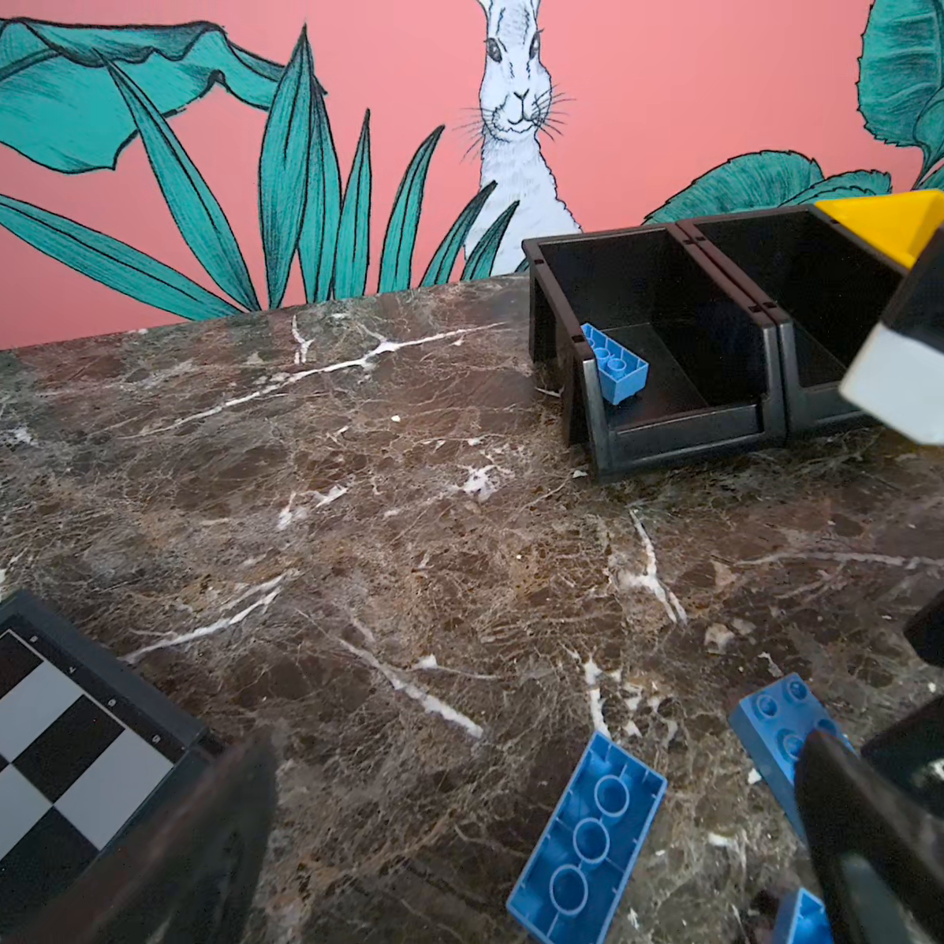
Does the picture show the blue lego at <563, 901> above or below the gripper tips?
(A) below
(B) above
(A) below

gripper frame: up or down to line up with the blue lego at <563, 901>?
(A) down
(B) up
(A) down

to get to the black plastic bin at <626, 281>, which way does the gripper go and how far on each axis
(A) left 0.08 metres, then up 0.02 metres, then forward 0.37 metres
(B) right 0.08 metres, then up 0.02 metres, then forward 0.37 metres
(B) right 0.08 metres, then up 0.02 metres, then forward 0.37 metres

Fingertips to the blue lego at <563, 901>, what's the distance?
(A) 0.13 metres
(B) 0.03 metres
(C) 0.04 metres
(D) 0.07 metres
(A) 0.13 metres

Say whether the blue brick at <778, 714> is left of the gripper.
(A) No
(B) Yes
(A) No

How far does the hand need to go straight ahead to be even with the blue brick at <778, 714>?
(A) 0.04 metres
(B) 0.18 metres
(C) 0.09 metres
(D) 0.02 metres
(C) 0.09 metres

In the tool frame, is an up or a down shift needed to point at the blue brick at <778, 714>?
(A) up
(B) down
(B) down

